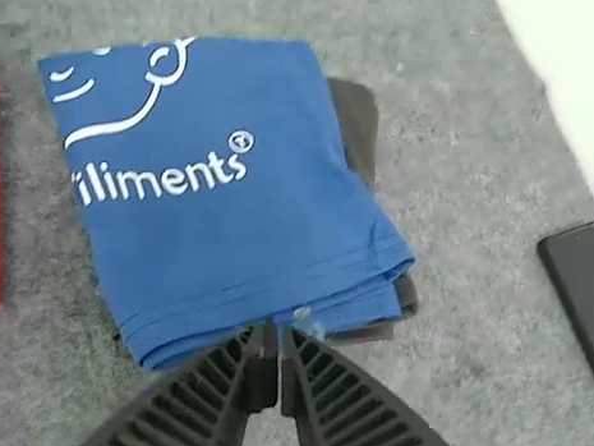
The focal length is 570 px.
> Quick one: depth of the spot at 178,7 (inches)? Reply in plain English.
From the viewpoint of this photo, the spot at 178,7 is 14.4 inches away.
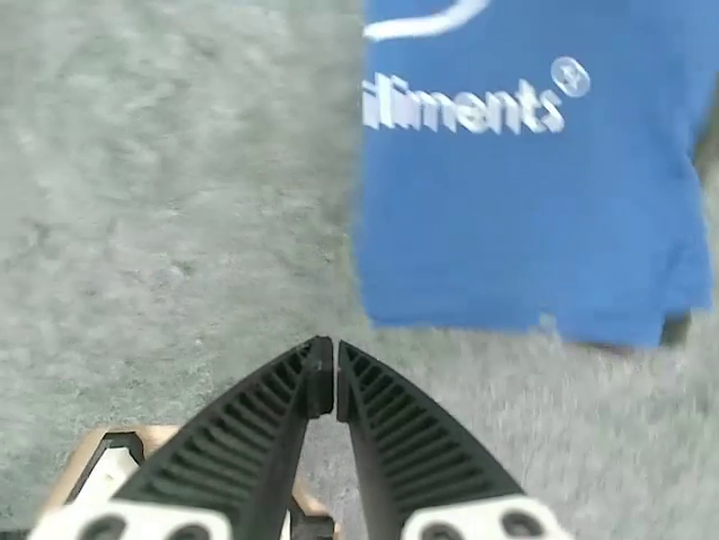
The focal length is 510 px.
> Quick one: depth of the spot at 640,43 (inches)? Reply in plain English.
From the viewpoint of this photo, the spot at 640,43 is 8.1 inches away.
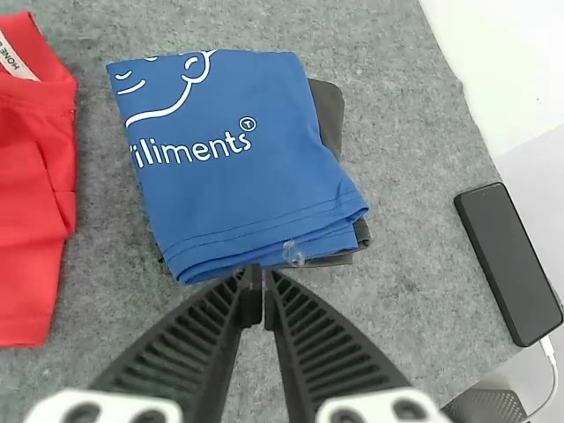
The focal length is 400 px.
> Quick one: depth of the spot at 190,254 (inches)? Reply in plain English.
From the viewpoint of this photo, the spot at 190,254 is 9.2 inches away.
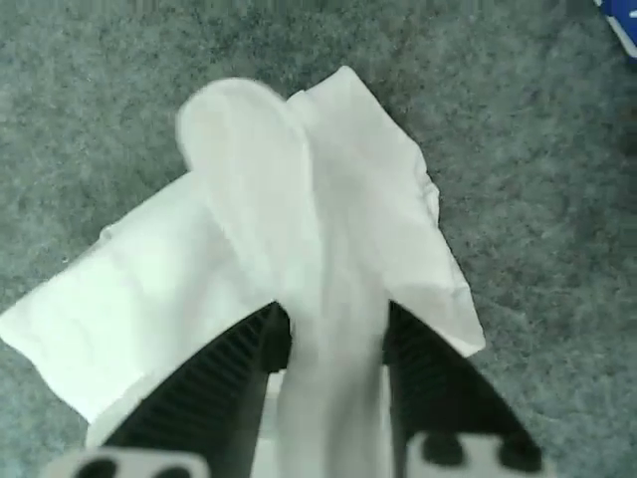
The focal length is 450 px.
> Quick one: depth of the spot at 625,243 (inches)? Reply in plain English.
From the viewpoint of this photo, the spot at 625,243 is 7.7 inches away.
